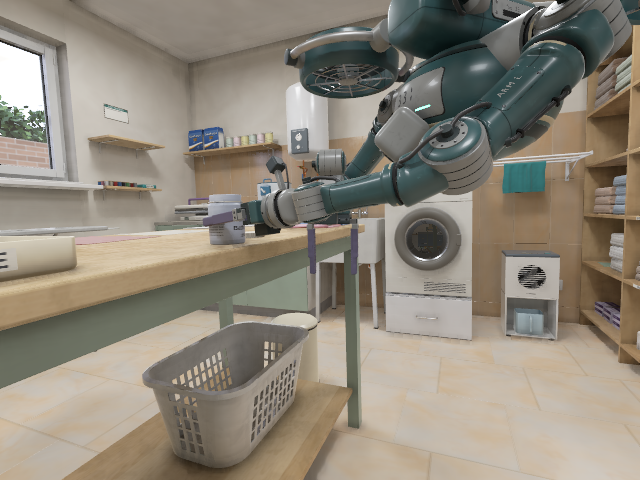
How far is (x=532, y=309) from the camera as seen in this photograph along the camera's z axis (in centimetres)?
248.5

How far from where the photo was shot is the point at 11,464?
1.312 meters

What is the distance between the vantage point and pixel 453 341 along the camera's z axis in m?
2.376

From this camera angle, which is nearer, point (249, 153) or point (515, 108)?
point (515, 108)

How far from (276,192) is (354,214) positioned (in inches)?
107.03

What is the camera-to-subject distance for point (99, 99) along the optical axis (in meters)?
2.881

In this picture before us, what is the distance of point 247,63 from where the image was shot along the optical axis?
11.615 ft

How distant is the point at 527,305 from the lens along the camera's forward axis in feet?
8.406

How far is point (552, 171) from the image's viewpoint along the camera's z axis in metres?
2.626

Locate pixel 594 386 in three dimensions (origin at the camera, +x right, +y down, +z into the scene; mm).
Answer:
(1409, 752, 1738)

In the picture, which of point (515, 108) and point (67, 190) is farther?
point (67, 190)

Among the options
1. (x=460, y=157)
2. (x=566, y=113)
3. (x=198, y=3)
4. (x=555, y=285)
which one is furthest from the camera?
(x=198, y=3)

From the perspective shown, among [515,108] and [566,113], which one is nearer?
[515,108]

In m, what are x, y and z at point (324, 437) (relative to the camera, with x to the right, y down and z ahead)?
(0.015, 0.669, 1.147)

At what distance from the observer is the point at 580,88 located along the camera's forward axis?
8.256 ft

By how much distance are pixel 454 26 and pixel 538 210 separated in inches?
102.88

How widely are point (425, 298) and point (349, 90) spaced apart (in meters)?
1.873

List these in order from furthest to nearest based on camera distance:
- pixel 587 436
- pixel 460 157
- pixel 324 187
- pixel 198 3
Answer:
pixel 198 3, pixel 587 436, pixel 324 187, pixel 460 157

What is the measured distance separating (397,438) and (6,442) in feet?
5.432

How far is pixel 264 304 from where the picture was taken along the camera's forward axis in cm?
299.4

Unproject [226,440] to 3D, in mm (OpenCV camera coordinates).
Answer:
(-274, 587, 991)

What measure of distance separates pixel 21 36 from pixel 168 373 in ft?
9.413

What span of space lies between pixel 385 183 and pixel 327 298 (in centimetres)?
288.7
